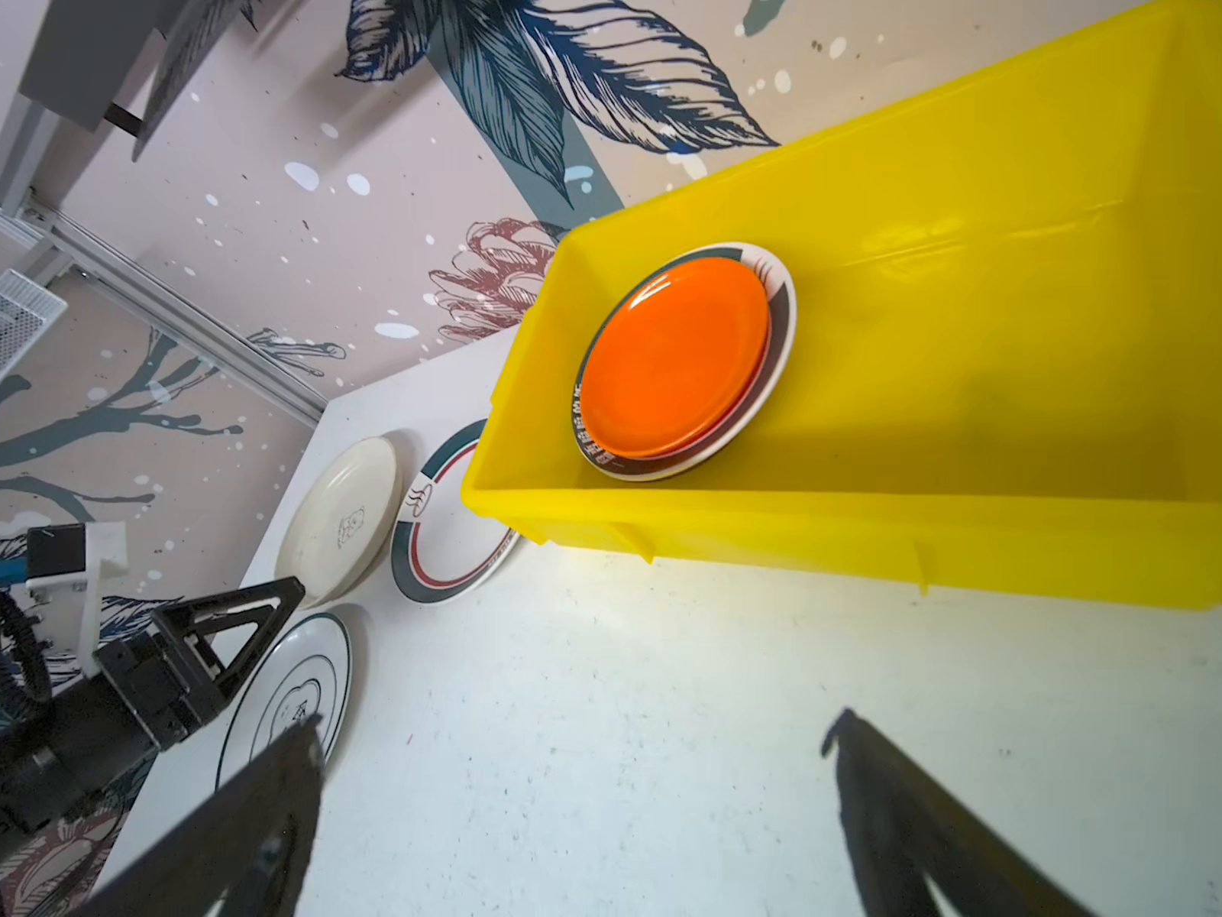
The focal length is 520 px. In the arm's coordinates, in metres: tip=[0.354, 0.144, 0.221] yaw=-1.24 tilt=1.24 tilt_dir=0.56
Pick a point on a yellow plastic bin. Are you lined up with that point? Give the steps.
Yellow plastic bin: pixel (1038, 418)
Spot straight below the gripper: (839, 841)
Offset right in the picture ≈ 0.148 m
Offset up in the picture ≈ 0.153 m
Picture right, in the arm's axes = (cos(yaw), sin(yaw)) = (cos(-1.24), sin(-1.24)) = (0.325, -0.946)
Picture up, in the arm's axes = (-sin(yaw), cos(yaw)) = (0.946, 0.325)
Move = offset right × picture right + offset up × picture up = 0.148 × (0.325, -0.946) + 0.153 × (0.946, 0.325) = (0.193, -0.090) m
Target = tip + move = (0.354, 0.144) + (0.193, -0.090) = (0.547, 0.054) m
Distance to move = √(0.193² + (-0.090)²) = 0.213 m
Lined up (within 0.02 m)? 0.213 ≥ 0.02, so no
